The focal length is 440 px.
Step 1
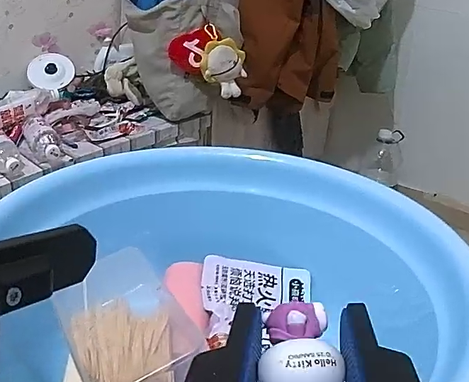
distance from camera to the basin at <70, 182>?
26.1 centimeters

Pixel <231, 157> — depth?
30.2 centimeters

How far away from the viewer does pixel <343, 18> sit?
108.0 centimeters

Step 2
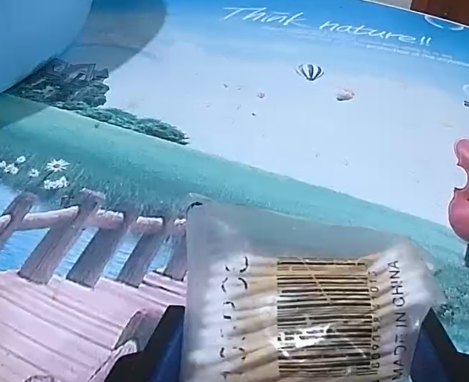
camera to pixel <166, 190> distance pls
17.5 centimeters

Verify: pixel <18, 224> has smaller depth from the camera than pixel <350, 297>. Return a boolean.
False

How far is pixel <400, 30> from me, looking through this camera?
29.2 centimeters

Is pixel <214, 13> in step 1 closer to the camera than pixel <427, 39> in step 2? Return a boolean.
False

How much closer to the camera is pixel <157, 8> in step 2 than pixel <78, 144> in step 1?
61.4 centimeters

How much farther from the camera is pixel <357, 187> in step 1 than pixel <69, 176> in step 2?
8.4 centimeters

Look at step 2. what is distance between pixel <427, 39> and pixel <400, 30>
2.2 centimeters

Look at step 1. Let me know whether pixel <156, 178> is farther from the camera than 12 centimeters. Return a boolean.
True

